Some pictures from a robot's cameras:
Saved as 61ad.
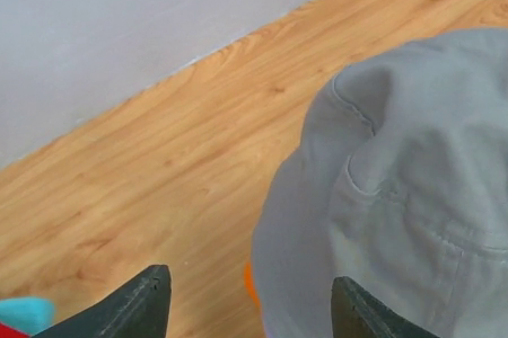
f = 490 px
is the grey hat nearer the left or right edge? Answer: right
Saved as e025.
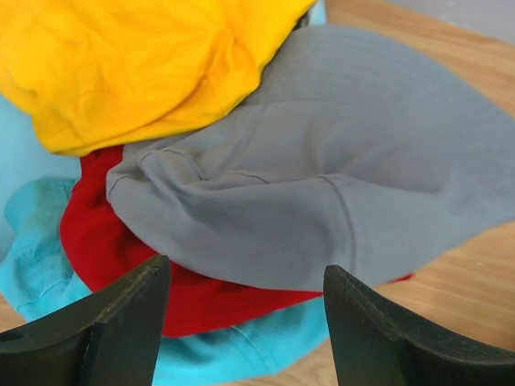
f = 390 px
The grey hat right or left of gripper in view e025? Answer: right
